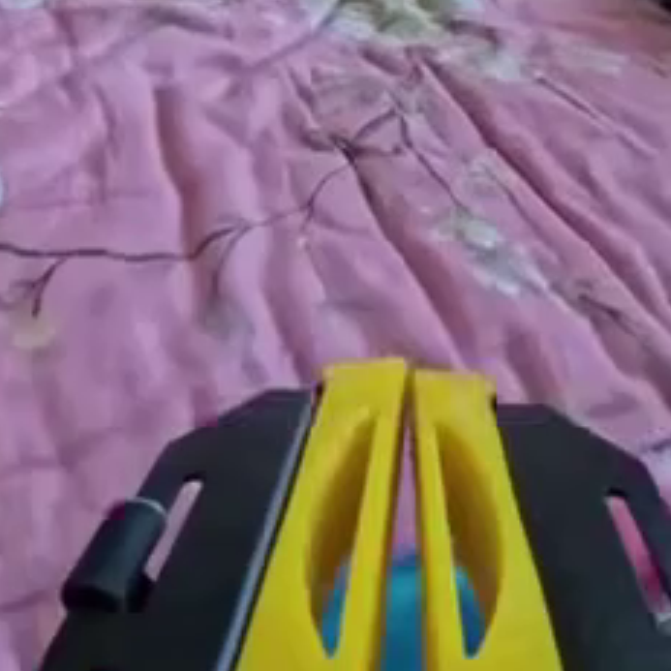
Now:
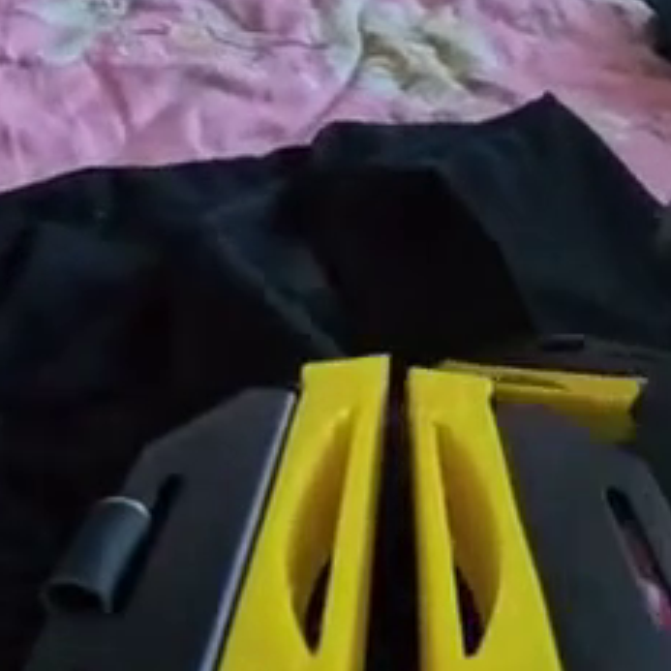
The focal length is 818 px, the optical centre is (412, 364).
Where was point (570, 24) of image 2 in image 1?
out of view
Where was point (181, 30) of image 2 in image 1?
out of view
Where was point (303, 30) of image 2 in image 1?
out of view
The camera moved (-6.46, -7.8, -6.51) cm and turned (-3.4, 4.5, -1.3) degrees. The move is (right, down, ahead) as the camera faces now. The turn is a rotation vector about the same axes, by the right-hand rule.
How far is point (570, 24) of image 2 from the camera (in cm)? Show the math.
Same point in image 1: out of view, so can't triangulate
Depth ≈ 86.2 cm
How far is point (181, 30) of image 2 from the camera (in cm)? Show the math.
Same point in image 1: out of view, so can't triangulate
Depth ≈ 63.9 cm
